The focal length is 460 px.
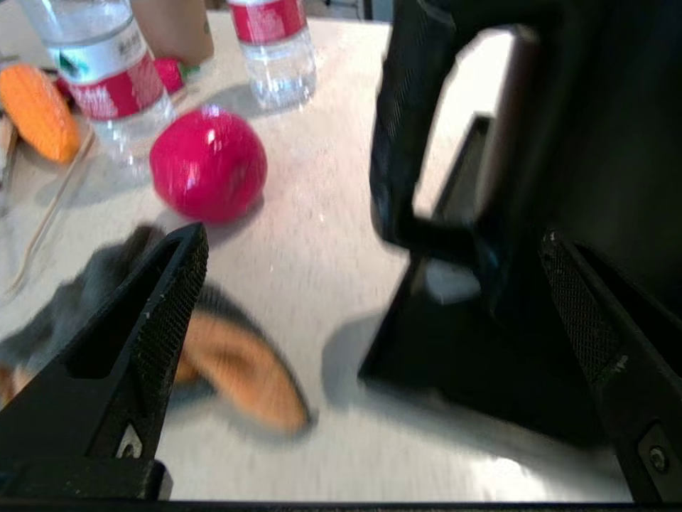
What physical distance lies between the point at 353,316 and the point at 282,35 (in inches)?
9.90

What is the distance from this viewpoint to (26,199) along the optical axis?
39.9 cm

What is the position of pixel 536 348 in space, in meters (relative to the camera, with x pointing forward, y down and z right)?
(0.253, 0.051, 0.107)

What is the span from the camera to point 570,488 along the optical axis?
22.1cm

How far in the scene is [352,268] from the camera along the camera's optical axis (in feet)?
1.038

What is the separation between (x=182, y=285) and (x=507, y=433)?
199 mm

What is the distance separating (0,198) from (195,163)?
20.5cm

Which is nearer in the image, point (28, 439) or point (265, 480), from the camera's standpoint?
point (28, 439)

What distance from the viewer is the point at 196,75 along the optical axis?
0.483 m

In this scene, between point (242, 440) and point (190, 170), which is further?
point (190, 170)

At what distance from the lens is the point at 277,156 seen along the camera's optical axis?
0.400 metres

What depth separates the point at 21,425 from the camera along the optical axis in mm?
64

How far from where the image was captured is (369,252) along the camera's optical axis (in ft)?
1.054

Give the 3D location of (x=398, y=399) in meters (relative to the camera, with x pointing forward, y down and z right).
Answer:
(0.259, 0.081, 0.032)

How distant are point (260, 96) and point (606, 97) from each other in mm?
349

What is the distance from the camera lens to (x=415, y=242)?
0.699 ft

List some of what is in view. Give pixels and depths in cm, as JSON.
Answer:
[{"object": "red ball", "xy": [209, 163], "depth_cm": 30.4}]
